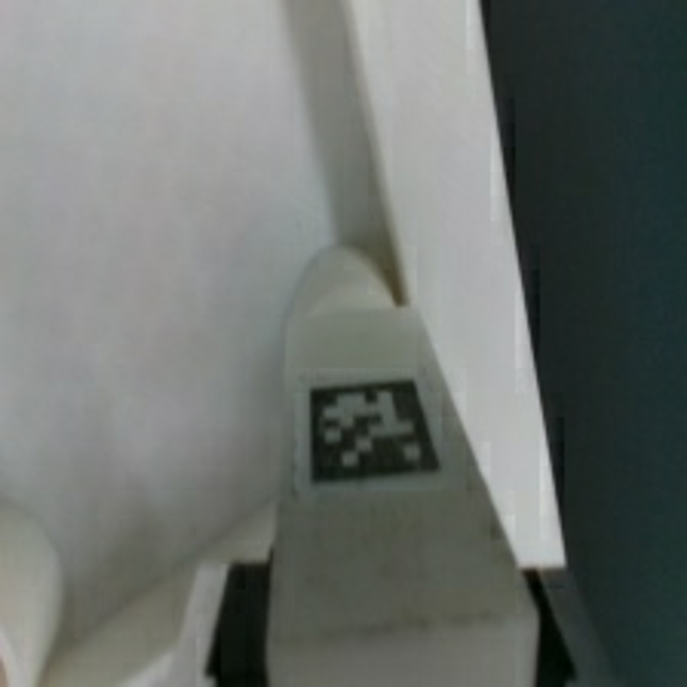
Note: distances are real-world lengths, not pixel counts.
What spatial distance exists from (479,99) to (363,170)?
38mm

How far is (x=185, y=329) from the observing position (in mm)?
146

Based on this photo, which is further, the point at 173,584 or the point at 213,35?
the point at 173,584

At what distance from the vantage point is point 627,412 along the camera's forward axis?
0.546ft

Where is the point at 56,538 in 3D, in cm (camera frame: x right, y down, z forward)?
(-9.2, 3.5, 15.3)

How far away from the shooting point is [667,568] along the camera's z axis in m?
0.180

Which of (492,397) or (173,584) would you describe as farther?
(173,584)

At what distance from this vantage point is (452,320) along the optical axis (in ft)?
0.411

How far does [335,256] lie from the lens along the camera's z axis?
0.142 metres

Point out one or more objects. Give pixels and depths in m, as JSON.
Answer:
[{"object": "white panel", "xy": [154, 277], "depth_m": 0.143}]

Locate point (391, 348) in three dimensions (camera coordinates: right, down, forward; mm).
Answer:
(9, 1, 101)

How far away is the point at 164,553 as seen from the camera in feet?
0.510

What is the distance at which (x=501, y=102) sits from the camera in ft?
0.470

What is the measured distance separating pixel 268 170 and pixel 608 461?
5.05 inches

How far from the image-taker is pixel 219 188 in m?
0.140

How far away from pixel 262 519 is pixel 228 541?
1.2cm

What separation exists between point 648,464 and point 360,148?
12.0 centimetres
